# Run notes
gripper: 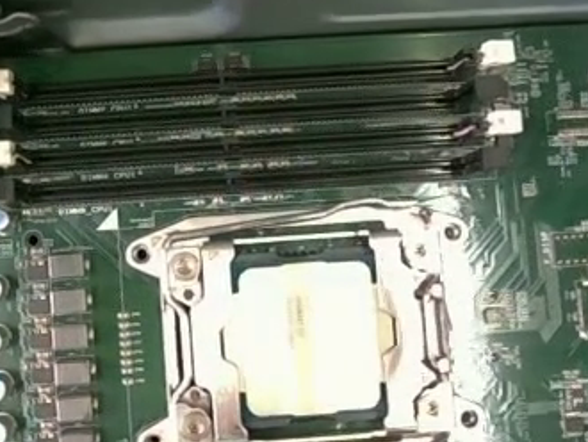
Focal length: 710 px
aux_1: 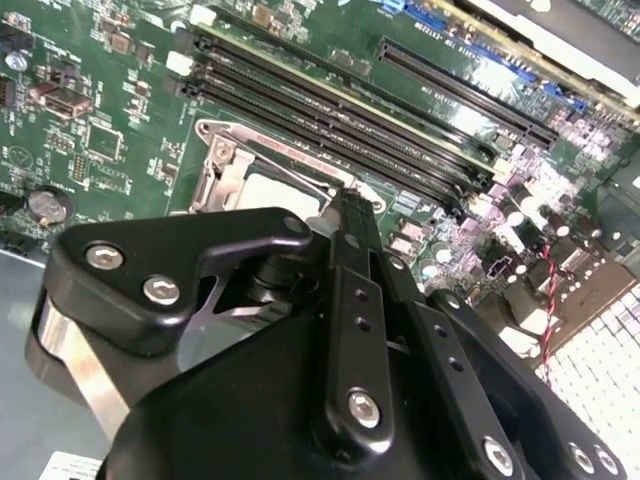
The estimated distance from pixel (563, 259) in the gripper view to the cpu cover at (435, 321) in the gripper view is 46 mm.
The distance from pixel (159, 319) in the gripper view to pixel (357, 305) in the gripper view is 58 mm.
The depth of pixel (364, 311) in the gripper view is 207 mm.
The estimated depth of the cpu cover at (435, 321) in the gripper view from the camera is 212 mm.
